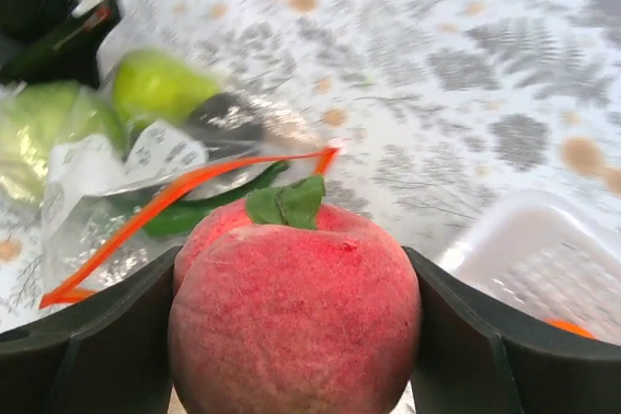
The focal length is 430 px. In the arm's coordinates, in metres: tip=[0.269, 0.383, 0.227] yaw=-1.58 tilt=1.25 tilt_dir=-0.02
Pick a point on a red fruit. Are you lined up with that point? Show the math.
Red fruit: at (294, 323)
Going straight down, the gripper lands at: (294, 258)
Error right in the image: about -0.002 m
Error up in the image: about -0.028 m
Image right, in the arm's axes = (cos(yaw), sin(yaw)) = (cos(-1.58), sin(-1.58)) = (-0.009, -1.000)
Image up, in the arm's axes = (-sin(yaw), cos(yaw)) = (1.000, -0.009)
Move = error right * image right + error up * image up = -0.002 * (-0.009, -1.000) + (-0.028) * (1.000, -0.009) = (-0.028, 0.002) m
Goal = tip + move = (0.269, 0.383) + (-0.028, 0.002) = (0.241, 0.385) m
Distance to move = sqrt((-0.028)^2 + 0.002^2) = 0.028 m
Lined up (within 0.02 m)? 0.028 >= 0.02, so no
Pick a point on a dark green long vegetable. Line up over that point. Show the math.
Dark green long vegetable: at (182, 215)
Going straight down, the gripper lands at: (294, 258)
Error right in the image: about -0.083 m
Error up in the image: about 0.076 m
Image right, in the arm's axes = (cos(yaw), sin(yaw)) = (cos(-1.58), sin(-1.58)) = (-0.009, -1.000)
Image up, in the arm's axes = (-sin(yaw), cos(yaw)) = (1.000, -0.009)
Move = error right * image right + error up * image up = -0.083 * (-0.009, -1.000) + 0.076 * (1.000, -0.009) = (0.077, 0.082) m
Goal = tip + move = (0.269, 0.383) + (0.077, 0.082) = (0.346, 0.465) m
Distance to move = sqrt(0.077^2 + 0.082^2) = 0.112 m
Lined up to begin with (within 0.02 m)? 0.112 >= 0.02, so no
